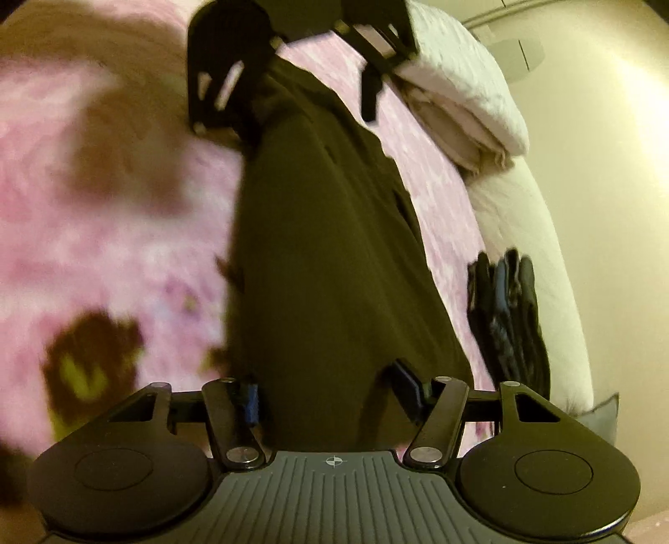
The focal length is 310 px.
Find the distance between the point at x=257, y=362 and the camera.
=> 14.1 centimetres
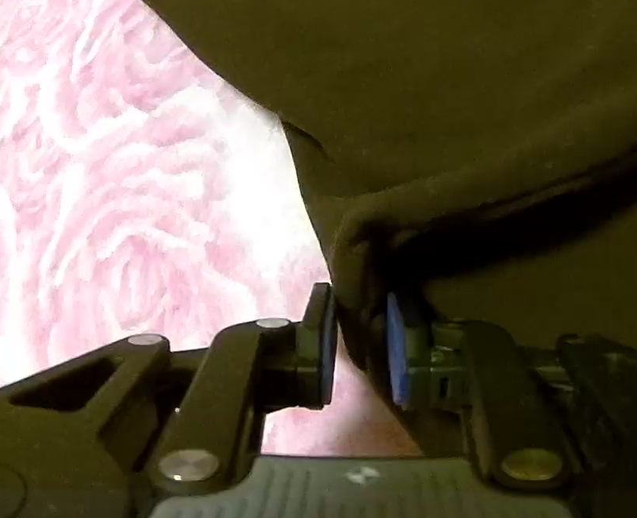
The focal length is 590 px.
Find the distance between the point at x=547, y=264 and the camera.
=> 14.6 centimetres
